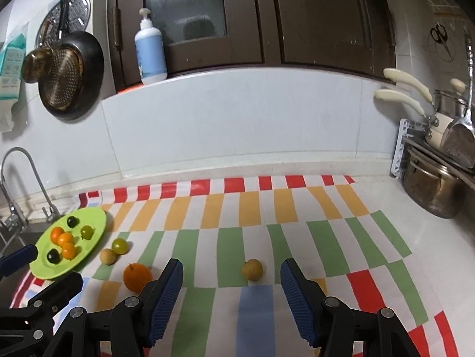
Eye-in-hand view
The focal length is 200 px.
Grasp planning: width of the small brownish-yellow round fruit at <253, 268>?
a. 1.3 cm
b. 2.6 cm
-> b. 2.6 cm
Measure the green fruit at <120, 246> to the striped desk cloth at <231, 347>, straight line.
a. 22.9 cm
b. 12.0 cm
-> a. 22.9 cm
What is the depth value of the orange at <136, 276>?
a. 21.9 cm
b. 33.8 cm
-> a. 21.9 cm
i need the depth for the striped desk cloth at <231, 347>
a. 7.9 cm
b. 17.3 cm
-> b. 17.3 cm
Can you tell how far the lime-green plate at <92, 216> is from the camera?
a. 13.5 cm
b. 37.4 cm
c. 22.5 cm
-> b. 37.4 cm
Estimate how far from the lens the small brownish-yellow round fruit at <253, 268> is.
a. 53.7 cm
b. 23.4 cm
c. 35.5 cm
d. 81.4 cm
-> b. 23.4 cm
